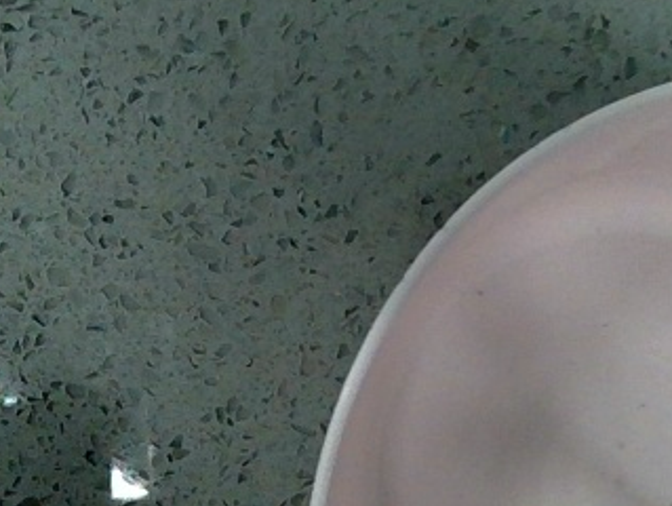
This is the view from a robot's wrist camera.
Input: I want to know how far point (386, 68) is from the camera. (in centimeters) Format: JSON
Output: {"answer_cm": 13.6}
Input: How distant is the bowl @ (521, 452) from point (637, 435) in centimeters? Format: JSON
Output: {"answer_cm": 2.0}
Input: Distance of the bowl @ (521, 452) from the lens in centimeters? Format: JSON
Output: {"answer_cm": 13.6}
